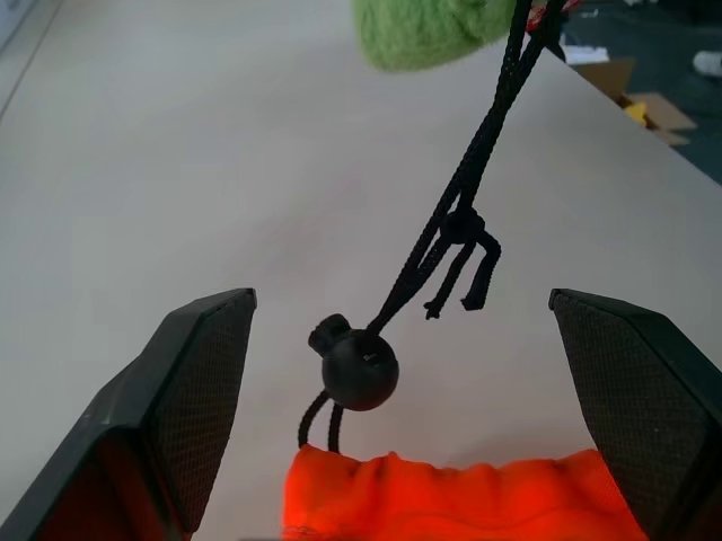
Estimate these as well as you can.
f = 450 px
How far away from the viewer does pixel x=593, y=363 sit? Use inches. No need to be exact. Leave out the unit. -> 3
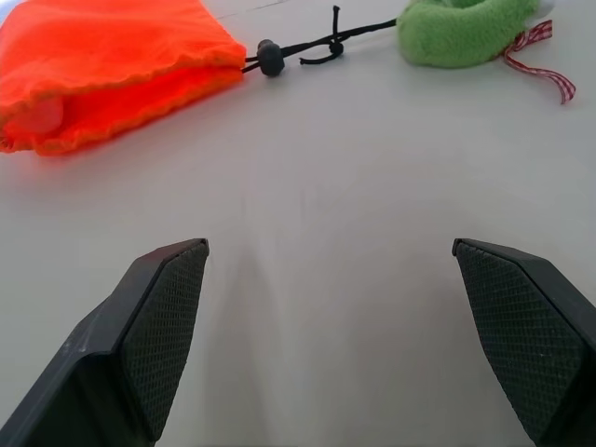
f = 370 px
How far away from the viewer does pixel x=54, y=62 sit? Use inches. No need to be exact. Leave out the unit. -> 7
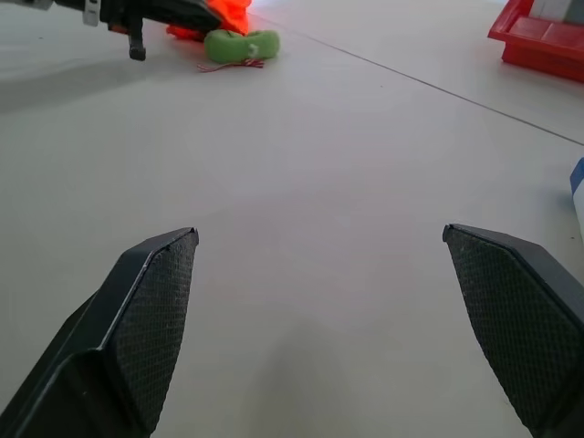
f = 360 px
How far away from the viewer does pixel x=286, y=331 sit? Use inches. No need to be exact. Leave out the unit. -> 5
